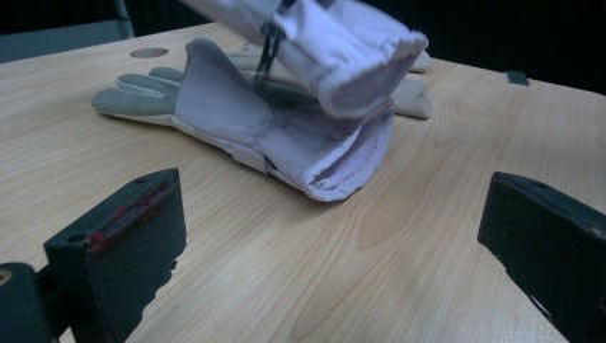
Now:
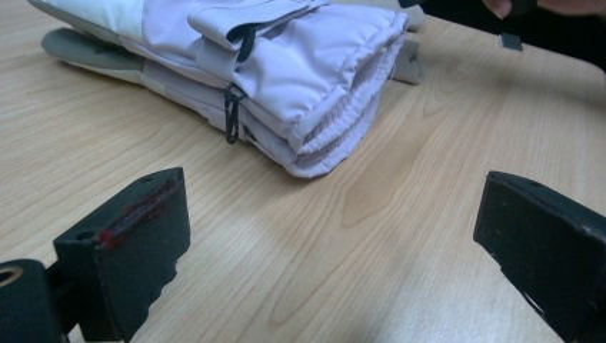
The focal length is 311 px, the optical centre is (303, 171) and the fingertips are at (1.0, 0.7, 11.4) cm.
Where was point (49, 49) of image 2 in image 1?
[97, 106]
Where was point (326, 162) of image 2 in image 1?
[343, 189]
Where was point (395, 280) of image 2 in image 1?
[413, 298]
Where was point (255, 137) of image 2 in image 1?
[275, 166]
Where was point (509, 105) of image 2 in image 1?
[519, 133]
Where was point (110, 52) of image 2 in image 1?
[148, 101]
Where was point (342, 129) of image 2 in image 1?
[358, 158]
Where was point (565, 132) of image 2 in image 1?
[578, 157]
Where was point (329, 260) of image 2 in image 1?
[348, 279]
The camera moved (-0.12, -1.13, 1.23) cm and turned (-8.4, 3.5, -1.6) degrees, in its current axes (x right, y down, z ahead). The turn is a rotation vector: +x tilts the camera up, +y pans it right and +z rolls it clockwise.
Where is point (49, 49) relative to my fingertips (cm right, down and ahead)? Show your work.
In image 1: (97, 106)
Lens distortion: small
With the camera's turn undone = (97, 106) rotated by (8.4, -3.5, 1.6) degrees = (61, 46)
Shift in x = 61 − 49 = 12 px
Pixels from centre = 61 − 303 = -242 px
Depth = (focal length × move right − pixels from centre × move ahead) / shift = (311 × (-0.12) − (-242) × 1.23) / 12 = (-37.32 − (-297.66)) / 12 = 260.34 / 12 = 21.7 cm
Right of the camera ≈ -17.9 cm
Down from the camera ≈ -8.7 cm
From the fingertips = (right, down, depth) − fingertips = (-17.9, -8.7, 21.7) − (1.0, 0.7, 11.4) = (-18.9, -9.4, 10.3) cm
Between the fingers? no
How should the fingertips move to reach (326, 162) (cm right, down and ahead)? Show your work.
In image 1: (343, 189)
Lens distortion: small
With the camera's turn undone = (343, 189) rotated by (8.4, -3.5, 1.6) degrees = (324, 144)
Shift in y = 144 − 162 = -18 px
Pixels from centre = 144 − 171 = -27 px
Depth = (focal length × move down − pixels from centre × move ahead) / shift = (311 × (-1.13) − (-27) × 1.23) / (-18) = (-351.43 − (-33.21)) / (-18) = -318.22 / (-18) = 17.7 cm
Right of the camera = (x − centre x) × depth / focal length = (326 − 303) × 17.7 / 311 = 1.3 cm
Down from the camera = (y − centre y) × depth / focal length = (162 − 171) × 17.7 / 311 = -0.5 cm
From the fingertips = (right, down, depth) − fingertips = (1.3, -0.5, 17.7) − (1.0, 0.7, 11.4) = (0.3, -1.2, 6.3) cm
Between the fingers? no
